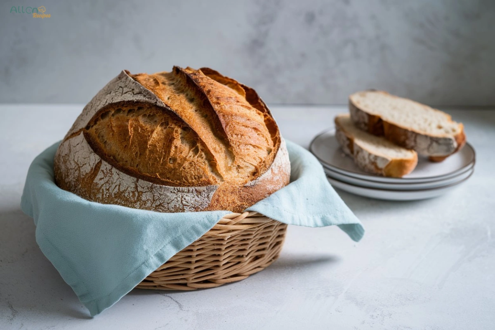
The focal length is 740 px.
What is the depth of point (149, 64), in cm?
132.9
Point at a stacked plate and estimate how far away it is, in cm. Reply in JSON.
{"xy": [392, 186], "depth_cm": 89.7}
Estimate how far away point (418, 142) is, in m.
0.987
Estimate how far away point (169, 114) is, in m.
0.718
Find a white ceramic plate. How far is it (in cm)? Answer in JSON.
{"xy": [418, 176], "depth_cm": 95.6}
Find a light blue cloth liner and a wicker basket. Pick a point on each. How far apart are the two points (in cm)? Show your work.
Light blue cloth liner: at (154, 235), depth ~ 66.0 cm
Wicker basket: at (222, 255), depth ~ 69.5 cm
Gap in the image plane ~ 6.3 cm
Depth gap = 69.5 - 66.0 = 3.5 cm
Straight-line distance = sqrt(gap in the image plane**2 + depth gap**2) = sqrt(6.3**2 + 3.5**2) = 7.2 cm
